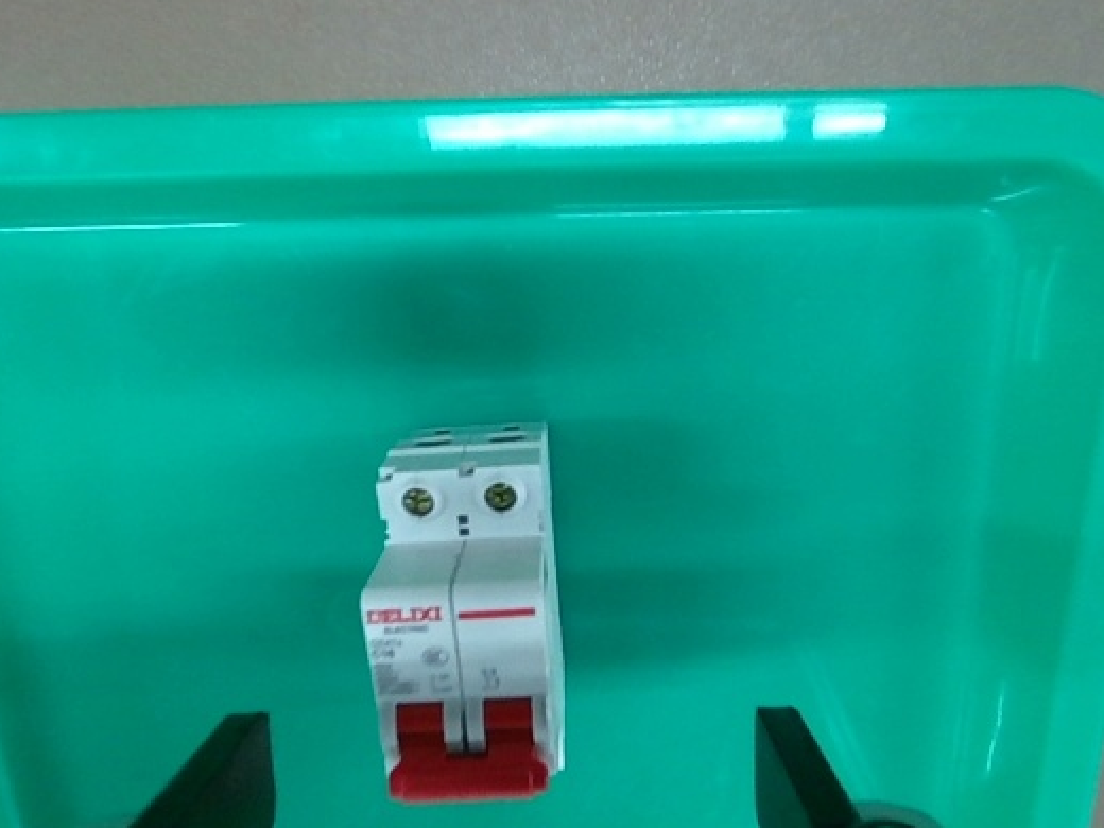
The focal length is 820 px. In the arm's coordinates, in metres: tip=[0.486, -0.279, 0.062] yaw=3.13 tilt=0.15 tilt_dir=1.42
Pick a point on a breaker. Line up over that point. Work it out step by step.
Breaker: pixel (461, 593)
Where the gripper would land: (516, 706)
Offset right in the picture ≈ -0.010 m
Offset up in the picture ≈ 0.026 m
Picture right, in the arm's axes = (cos(yaw), sin(yaw)) = (cos(3.13), sin(3.13)) = (-1.000, 0.012)
Picture up, in the arm's axes = (-sin(yaw), cos(yaw)) = (-0.012, -1.000)
Move = offset right × picture right + offset up × picture up = -0.010 × (-1.000, 0.012) + 0.026 × (-0.012, -1.000) = (0.010, -0.026) m
Goal = tip + move = (0.486, -0.279) + (0.010, -0.026) = (0.496, -0.305) m
Distance to move = √(0.010² + (-0.026)²) = 0.028 m
Lined up before moving (within 0.02 m)? 0.028 ≥ 0.02, so no
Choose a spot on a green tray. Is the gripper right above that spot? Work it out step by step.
Green tray: pixel (839, 342)
Where the gripper would land: (516, 706)
Offset right in the picture ≈ 0.080 m
Offset up in the picture ≈ 0.066 m
Picture right, in the arm's axes = (cos(yaw), sin(yaw)) = (cos(3.13), sin(3.13)) = (-1.000, 0.012)
Picture up, in the arm's axes = (-sin(yaw), cos(yaw)) = (-0.012, -1.000)
Move = offset right × picture right + offset up × picture up = 0.080 × (-1.000, 0.012) + 0.066 × (-0.012, -1.000) = (-0.081, -0.065) m
Goal = tip + move = (0.486, -0.279) + (-0.081, -0.065) = (0.405, -0.344) m
Distance to move = √((-0.081)² + (-0.065)²) = 0.104 m
Lined up (within 0.02 m)? 0.104 ≥ 0.02, so no
